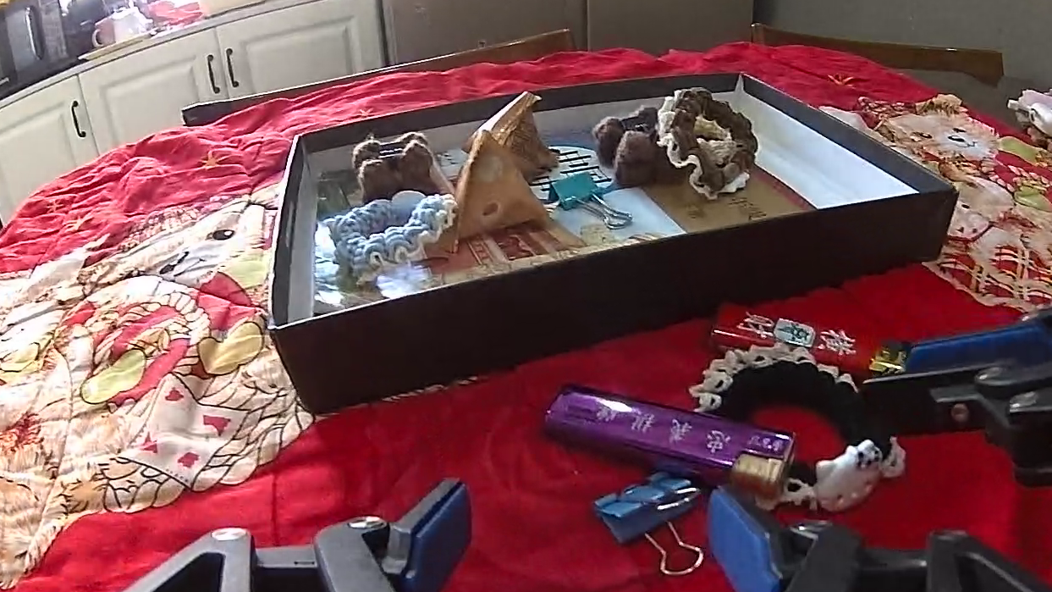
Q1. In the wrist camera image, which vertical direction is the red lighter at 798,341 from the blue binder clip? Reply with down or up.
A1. up

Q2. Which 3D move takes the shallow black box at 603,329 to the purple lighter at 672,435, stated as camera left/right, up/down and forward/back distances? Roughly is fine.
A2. right: 2 cm, down: 3 cm and back: 5 cm

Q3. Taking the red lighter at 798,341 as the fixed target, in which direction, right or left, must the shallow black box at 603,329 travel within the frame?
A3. right

